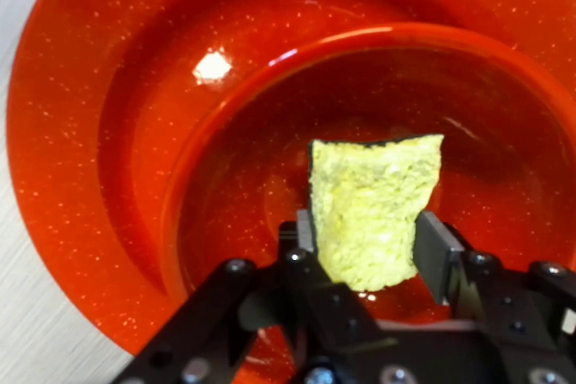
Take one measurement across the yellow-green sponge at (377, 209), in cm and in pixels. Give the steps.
Real size ≈ 6.2 cm
Opposite edges: (375, 143), (381, 289)
Size in pixels = √((381 - 375)² + (289 - 143)²) = 146 px
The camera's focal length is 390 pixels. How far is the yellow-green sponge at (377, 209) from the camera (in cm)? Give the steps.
Depth = focal length · real size / size in pixels = 390 · 6.2 / 146 = 16.6 cm
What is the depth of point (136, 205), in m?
0.192
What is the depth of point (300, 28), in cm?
16.4
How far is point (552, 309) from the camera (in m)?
0.115
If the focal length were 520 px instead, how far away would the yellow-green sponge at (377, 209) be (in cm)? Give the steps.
Depth = focal length · real size / size in pixels = 520 · 6.2 / 146 = 22.1 cm
